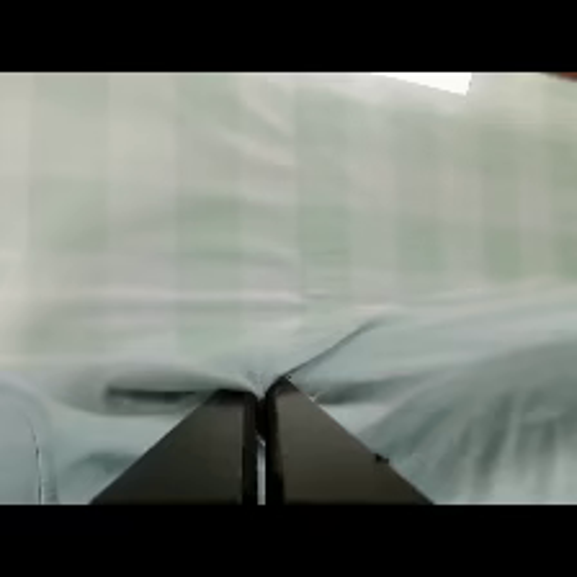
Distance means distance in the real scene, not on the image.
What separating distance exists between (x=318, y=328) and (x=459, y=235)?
141 mm

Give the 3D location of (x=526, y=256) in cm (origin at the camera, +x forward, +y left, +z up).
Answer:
(47.8, -19.9, 3.3)

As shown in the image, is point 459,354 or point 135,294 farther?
point 459,354

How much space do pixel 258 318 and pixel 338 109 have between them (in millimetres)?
156

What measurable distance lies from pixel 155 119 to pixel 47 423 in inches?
7.02

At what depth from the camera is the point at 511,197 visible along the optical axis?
0.479 m

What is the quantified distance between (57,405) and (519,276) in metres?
0.344

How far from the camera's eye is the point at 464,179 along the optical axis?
0.460 meters

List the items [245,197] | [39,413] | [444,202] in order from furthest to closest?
1. [444,202]
2. [245,197]
3. [39,413]

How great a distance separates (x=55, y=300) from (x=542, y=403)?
14.04 inches

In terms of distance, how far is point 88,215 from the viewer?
332 millimetres

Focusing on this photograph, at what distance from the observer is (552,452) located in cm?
46.2

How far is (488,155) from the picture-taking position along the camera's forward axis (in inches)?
18.65

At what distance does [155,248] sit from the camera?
346 millimetres

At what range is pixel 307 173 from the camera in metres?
0.398

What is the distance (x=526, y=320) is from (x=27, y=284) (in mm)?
355

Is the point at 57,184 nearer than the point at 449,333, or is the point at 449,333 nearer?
the point at 57,184

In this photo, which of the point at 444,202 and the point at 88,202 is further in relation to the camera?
the point at 444,202

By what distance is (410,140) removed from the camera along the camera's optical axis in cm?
44.1

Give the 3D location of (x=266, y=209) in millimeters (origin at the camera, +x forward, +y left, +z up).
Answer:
(381, 1, 55)

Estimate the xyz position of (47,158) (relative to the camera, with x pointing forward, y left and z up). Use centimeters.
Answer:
(32.6, 11.7, 7.4)

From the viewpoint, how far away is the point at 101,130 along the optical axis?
13.44 inches

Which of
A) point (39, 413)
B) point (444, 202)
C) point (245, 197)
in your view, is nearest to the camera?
point (39, 413)
